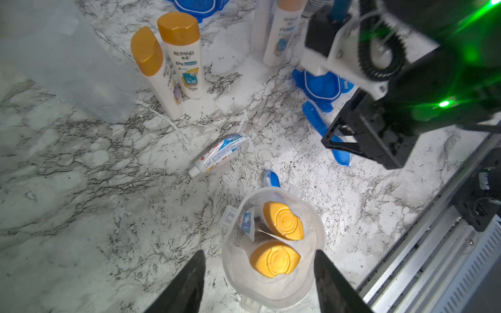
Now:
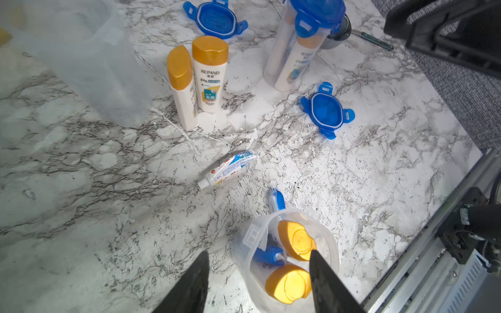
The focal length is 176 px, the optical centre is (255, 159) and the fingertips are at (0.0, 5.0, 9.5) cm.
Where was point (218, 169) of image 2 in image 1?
[208, 156]
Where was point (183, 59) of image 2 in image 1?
[147, 41]
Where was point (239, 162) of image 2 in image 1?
[230, 146]
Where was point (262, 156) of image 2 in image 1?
[254, 138]
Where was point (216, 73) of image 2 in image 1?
[191, 54]
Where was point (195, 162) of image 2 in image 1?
[185, 151]
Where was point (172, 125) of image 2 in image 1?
[158, 116]
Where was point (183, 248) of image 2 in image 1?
[180, 235]
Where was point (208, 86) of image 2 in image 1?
[186, 69]
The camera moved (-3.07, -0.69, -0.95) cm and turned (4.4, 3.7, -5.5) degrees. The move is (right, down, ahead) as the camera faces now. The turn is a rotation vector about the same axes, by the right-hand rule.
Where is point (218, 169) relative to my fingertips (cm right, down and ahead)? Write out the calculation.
In image 1: (208, 156)
Lens distortion: small
Corrected for the turn = (208, 156) rotated by (-4.4, -3.7, 5.5) degrees = (195, 164)
Disparity in x = 195 - 218 = -23 px
Pixels from centre = 195 - 255 = -60 px
Depth = (focal length * move right - pixels from centre * move ahead) / disparity = (176 * (-3.07) - (-60) * (-0.95)) / (-23) = (-540.32 - 57) / (-23) = -597.32 / (-23) = 26.0 cm
Right of the camera = (x - centre x) * depth / focal length = (218 - 255) * 26.0 / 176 = -5.5 cm
Down from the camera = (y - centre y) * depth / focal length = (169 - 159) * 26.0 / 176 = 1.5 cm
Offset = (right, down, depth) - fingertips = (-5.5, 1.5, 26.0) - (0.0, 5.0, 9.5) = (-5.5, -3.5, 16.5) cm
Between the fingers? no
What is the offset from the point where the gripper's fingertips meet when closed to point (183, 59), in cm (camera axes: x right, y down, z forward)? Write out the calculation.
In image 1: (147, 41)
Lens distortion: small
Corrected for the turn = (147, 41) rotated by (-4.4, -3.7, 5.5) degrees = (148, 45)
Disparity in x = 148 - 183 = -35 px
Pixels from centre = 148 - 255 = -107 px
Depth = (focal length * move right - pixels from centre * move ahead) / disparity = (176 * (-3.07) - (-107) * (-0.95)) / (-35) = (-540.32 - 101.65) / (-35) = -641.97 / (-35) = 18.3 cm
Right of the camera: about -7.6 cm
Down from the camera: about -9.8 cm
Offset = (right, down, depth) - fingertips = (-7.6, -9.8, 18.3) - (0.0, 5.0, 9.5) = (-7.6, -14.8, 8.8) cm
Between the fingers? no
